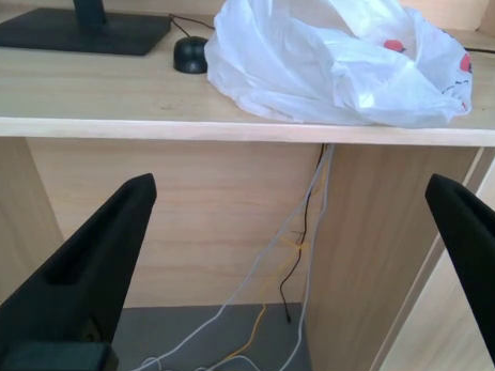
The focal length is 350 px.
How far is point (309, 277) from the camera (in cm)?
103.6
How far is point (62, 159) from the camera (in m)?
0.807
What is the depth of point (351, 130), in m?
0.334
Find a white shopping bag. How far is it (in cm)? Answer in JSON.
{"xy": [336, 62], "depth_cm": 28.5}
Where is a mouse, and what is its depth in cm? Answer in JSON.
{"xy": [188, 51], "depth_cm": 42.0}
